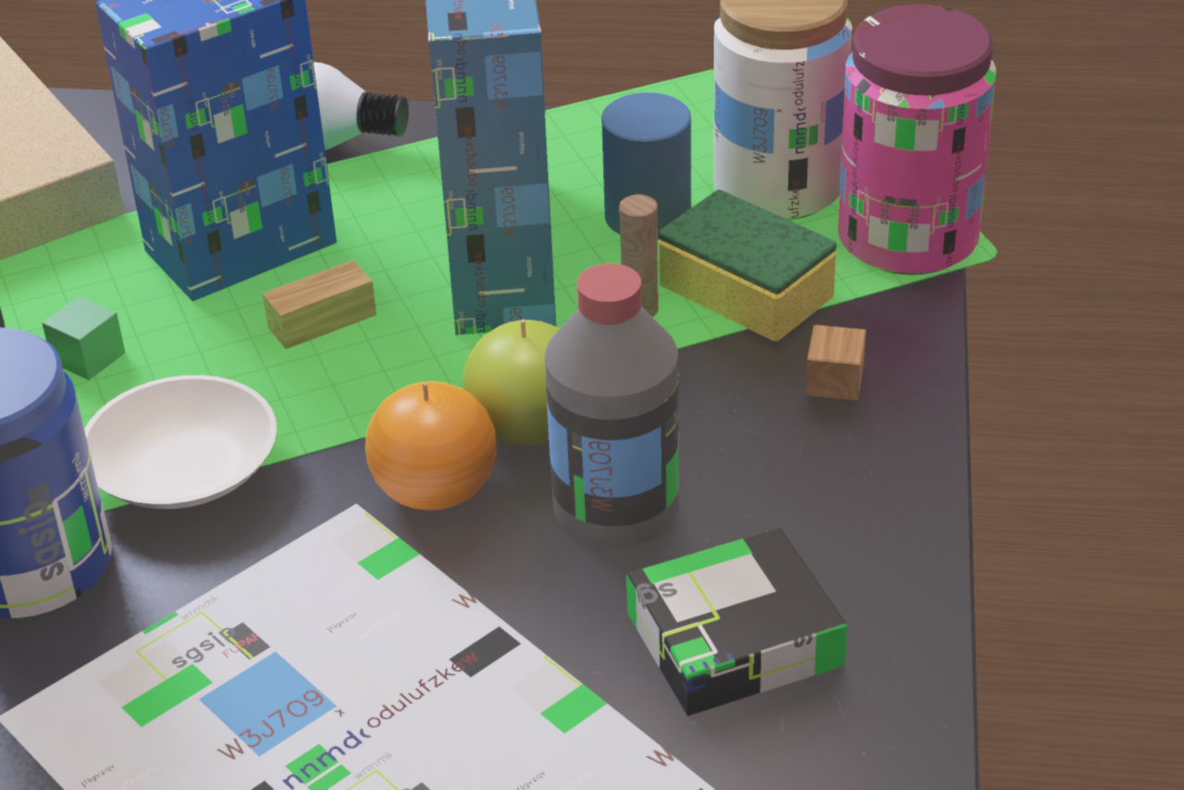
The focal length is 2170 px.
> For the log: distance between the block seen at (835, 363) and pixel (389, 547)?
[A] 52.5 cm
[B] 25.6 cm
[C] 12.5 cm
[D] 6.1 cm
B
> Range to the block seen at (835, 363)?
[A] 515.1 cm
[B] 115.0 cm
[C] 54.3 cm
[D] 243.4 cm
B
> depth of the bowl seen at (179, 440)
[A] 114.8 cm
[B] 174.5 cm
A
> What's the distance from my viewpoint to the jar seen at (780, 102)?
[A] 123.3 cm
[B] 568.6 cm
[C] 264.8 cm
A
